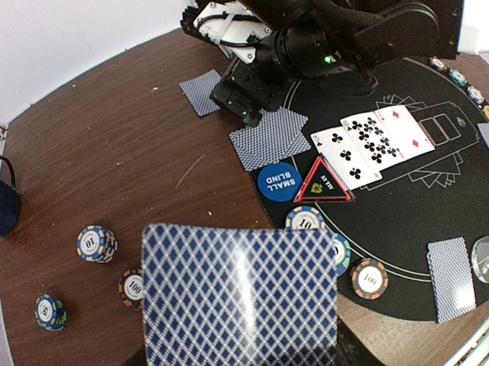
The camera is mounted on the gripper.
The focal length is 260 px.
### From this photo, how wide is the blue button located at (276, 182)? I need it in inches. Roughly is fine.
2 inches

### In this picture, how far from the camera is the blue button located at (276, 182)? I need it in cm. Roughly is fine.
29 centimetres

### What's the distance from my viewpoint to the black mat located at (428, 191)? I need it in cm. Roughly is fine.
27 centimetres

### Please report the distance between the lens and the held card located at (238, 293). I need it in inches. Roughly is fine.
3 inches

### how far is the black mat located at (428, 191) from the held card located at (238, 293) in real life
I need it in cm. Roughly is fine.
30 centimetres

